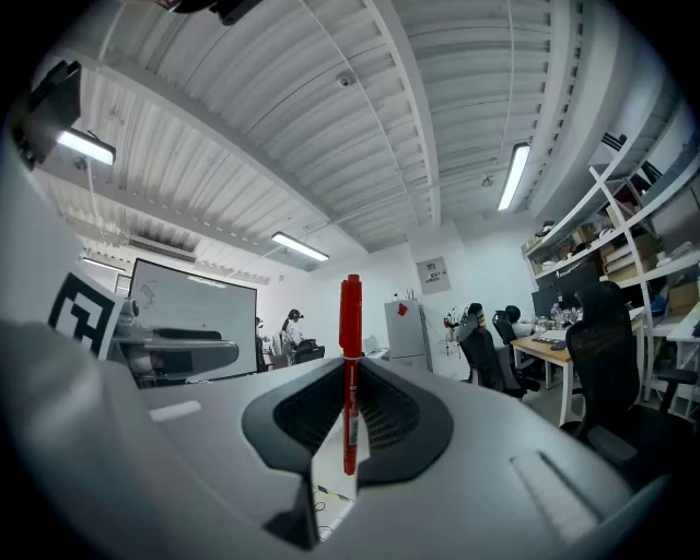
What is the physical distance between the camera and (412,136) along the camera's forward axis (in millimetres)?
1290

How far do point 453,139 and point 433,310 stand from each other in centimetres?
231.1

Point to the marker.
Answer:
(351, 361)

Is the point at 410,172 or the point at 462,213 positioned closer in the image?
the point at 410,172

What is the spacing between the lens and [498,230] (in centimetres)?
232.3

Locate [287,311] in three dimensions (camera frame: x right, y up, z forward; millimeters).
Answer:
(-1785, -887, 4212)

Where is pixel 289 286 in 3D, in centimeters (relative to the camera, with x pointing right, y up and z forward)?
(-177.4, -21.8, 437.7)

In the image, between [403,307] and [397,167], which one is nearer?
[397,167]

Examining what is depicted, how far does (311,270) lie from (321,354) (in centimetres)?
246.3

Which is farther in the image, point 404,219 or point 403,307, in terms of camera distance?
point 404,219

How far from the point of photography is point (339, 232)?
2566 mm

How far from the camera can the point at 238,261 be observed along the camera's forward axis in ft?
11.364

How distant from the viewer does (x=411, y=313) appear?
229.6 centimetres

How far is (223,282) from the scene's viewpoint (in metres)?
1.314

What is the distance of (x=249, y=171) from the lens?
1.454 metres

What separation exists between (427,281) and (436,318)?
621mm

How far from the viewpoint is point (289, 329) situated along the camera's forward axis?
2749mm

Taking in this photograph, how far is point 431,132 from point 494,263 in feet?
7.527
